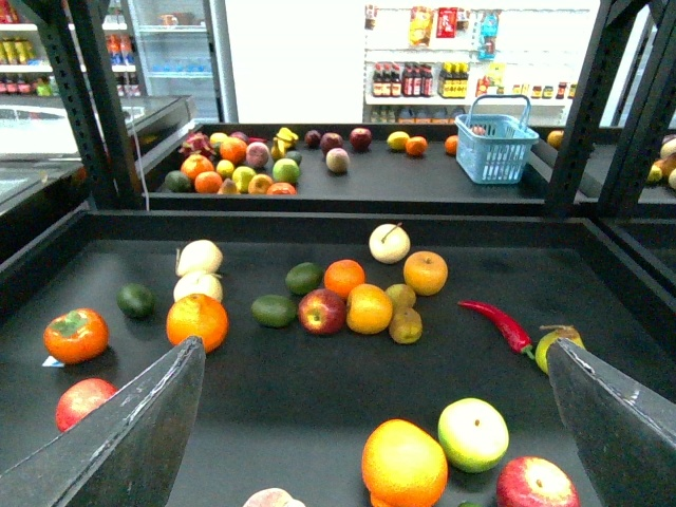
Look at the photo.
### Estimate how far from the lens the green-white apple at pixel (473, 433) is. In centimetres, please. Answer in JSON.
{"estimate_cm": 49.1}

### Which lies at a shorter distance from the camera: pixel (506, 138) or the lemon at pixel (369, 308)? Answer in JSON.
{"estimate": "lemon at pixel (369, 308)"}

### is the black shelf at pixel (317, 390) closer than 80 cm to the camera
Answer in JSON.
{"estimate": true}

